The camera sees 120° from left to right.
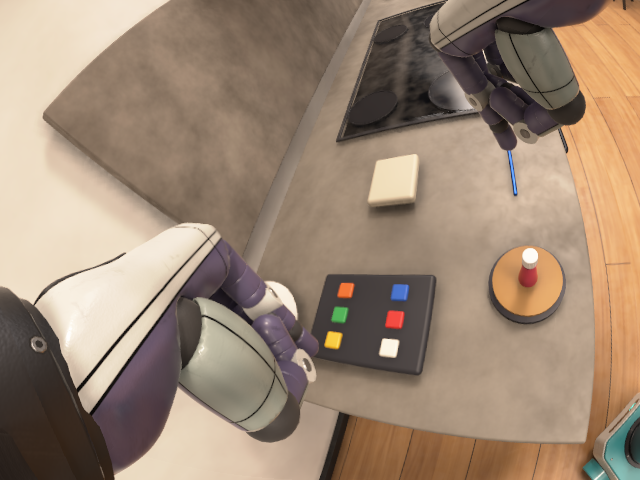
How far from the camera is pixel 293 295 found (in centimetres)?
62.4

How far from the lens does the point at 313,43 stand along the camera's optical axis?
1126 mm

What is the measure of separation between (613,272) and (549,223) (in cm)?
106.9

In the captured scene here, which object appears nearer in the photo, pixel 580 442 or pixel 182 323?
pixel 182 323

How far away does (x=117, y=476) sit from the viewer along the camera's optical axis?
0.470 m

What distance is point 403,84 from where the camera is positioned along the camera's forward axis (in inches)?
31.53

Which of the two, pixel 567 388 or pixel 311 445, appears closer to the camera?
pixel 567 388

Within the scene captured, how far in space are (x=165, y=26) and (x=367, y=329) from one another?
2.787 ft

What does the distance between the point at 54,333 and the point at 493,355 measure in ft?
1.509

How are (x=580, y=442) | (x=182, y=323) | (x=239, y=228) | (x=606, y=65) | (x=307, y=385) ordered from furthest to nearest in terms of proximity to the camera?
(x=606, y=65), (x=239, y=228), (x=580, y=442), (x=307, y=385), (x=182, y=323)

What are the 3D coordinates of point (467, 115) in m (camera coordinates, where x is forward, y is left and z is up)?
(0.614, -0.343, 0.290)

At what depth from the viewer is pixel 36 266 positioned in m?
0.420

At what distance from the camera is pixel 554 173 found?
43.0 centimetres

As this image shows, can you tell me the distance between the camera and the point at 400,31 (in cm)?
101.2

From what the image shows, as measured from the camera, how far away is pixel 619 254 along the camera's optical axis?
2.999 feet

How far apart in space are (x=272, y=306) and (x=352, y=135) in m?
0.720

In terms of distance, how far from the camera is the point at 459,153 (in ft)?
1.886

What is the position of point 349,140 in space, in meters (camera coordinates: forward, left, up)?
(0.800, -0.080, 0.271)

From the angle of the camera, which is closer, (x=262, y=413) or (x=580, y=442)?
(x=262, y=413)

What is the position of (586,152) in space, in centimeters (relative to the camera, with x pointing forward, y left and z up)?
(121.2, -150.4, 49.4)

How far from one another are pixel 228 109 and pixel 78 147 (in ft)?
1.392

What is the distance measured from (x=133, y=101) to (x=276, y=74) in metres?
0.539

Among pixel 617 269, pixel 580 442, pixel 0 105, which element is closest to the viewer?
pixel 580 442
